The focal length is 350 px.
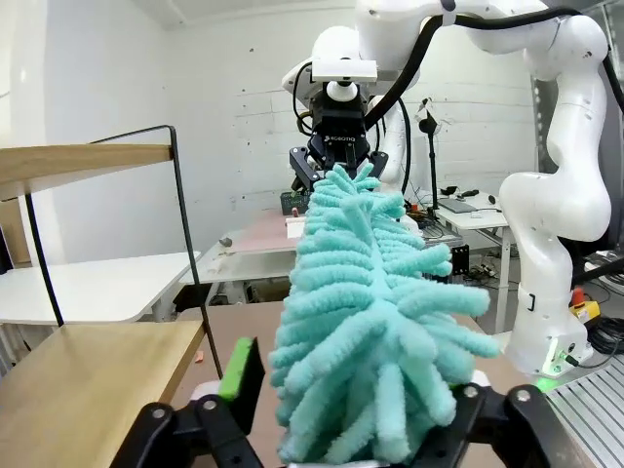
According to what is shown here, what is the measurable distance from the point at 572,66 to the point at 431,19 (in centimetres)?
32.2

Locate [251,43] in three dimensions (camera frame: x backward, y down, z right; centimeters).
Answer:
(-292.5, -183.1, -57.3)

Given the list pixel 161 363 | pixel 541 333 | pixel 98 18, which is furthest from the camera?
pixel 98 18

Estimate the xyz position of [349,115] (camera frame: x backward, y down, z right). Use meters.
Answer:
(-0.423, -0.155, 0.046)

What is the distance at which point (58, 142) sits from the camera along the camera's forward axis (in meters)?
1.459

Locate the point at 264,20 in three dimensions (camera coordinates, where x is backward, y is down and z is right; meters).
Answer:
(-2.875, -2.058, -0.449)

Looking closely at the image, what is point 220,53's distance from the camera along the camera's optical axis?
115.24 inches

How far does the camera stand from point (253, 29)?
9.484 feet

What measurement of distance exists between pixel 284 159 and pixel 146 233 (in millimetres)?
1412

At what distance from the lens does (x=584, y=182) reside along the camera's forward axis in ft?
1.489

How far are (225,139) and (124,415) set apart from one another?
10.450ft

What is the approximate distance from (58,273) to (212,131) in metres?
2.232

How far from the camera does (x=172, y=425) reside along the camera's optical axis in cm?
9.0

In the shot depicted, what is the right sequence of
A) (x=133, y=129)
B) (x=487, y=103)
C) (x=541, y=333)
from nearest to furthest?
(x=541, y=333)
(x=133, y=129)
(x=487, y=103)

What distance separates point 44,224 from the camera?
1470mm

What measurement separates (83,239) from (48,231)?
25.7 centimetres

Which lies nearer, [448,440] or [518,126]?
[448,440]

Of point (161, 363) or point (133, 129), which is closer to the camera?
point (161, 363)

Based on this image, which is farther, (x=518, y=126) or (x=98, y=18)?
(x=518, y=126)

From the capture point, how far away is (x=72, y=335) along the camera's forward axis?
0.326m

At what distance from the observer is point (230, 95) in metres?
3.035

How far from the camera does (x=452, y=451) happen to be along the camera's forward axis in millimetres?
78

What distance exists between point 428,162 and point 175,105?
231.0 cm
